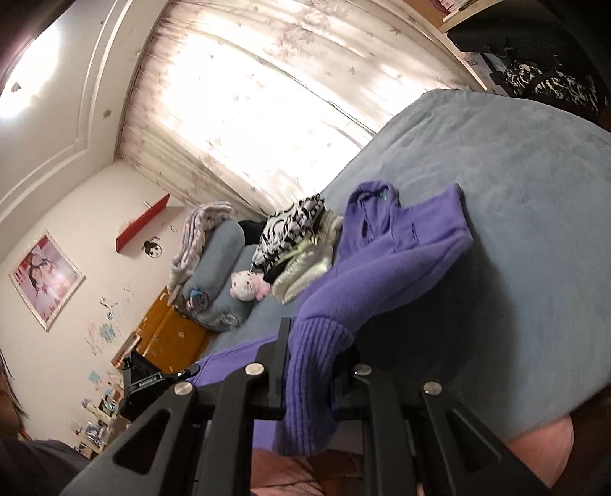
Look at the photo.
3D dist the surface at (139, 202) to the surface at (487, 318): 251.0 centimetres
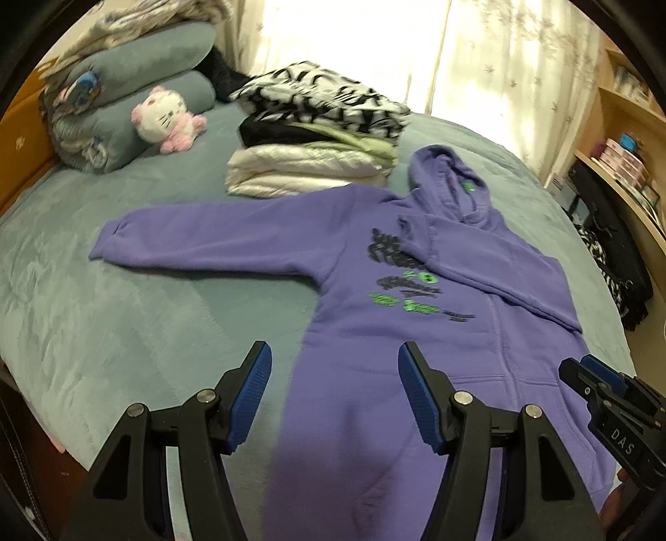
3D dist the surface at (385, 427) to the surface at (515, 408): 15.7 centimetres
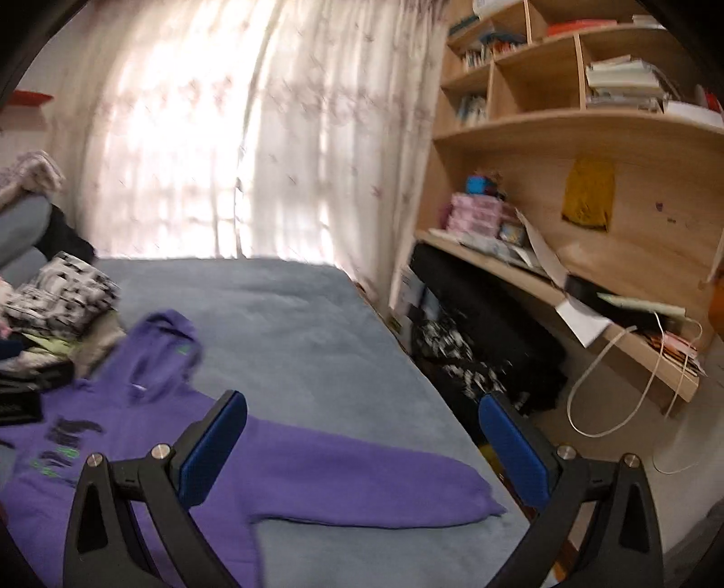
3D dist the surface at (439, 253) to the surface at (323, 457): 91.3 centimetres
